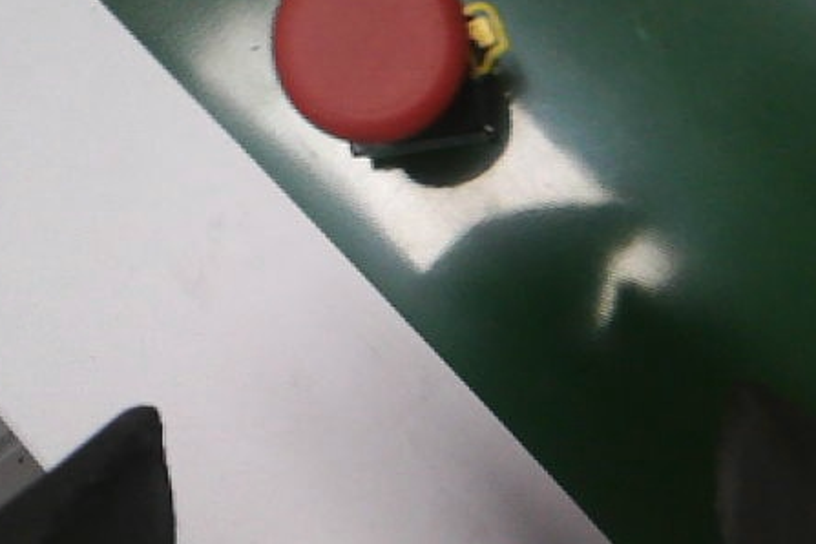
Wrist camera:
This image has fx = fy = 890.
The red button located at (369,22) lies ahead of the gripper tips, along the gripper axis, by 5.1 cm.
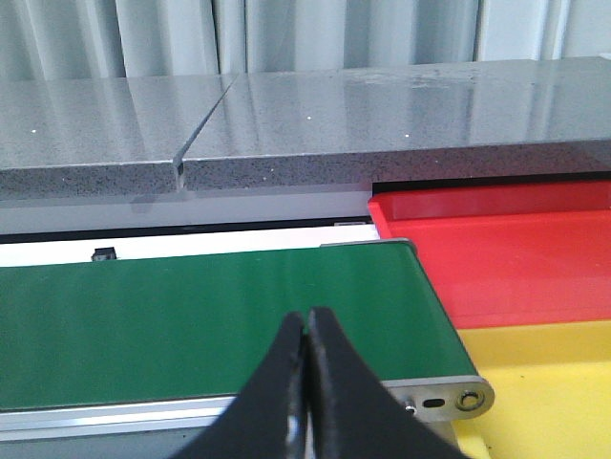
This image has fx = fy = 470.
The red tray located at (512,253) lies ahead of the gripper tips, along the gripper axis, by 33.4 cm.
